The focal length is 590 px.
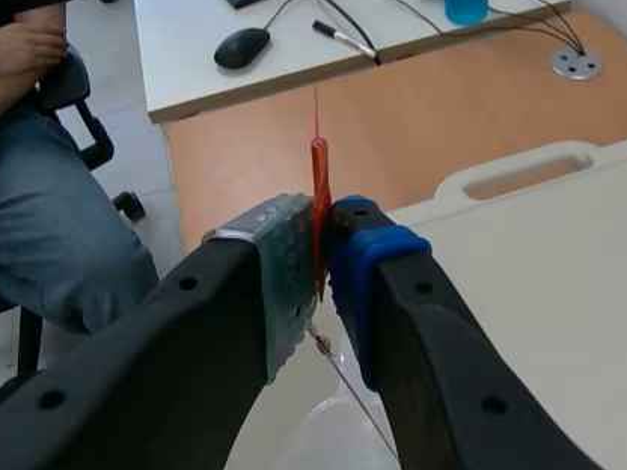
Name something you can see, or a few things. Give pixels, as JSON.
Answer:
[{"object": "orange handle", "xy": [320, 195]}]

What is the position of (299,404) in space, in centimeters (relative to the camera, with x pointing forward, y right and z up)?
(35.3, -0.8, -9.9)

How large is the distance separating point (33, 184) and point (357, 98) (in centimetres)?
58.2

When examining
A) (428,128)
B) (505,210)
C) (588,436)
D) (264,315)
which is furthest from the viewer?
(428,128)

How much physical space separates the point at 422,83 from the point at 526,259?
1.690ft

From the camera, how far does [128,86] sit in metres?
2.129

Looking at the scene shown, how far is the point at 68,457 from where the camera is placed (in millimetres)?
62

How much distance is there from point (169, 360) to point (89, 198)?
1.050m

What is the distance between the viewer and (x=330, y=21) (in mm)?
953

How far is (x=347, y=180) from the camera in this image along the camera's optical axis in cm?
74.9

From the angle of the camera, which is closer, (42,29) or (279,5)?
(279,5)

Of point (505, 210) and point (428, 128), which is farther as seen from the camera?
point (428, 128)

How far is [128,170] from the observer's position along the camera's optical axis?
1860 mm

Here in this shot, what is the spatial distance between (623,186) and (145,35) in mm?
848

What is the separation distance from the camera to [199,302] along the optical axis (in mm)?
88

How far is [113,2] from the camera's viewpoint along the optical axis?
2.512 metres

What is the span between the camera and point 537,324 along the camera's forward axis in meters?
0.355

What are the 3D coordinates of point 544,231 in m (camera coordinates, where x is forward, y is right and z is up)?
(0.394, 0.160, 0.002)
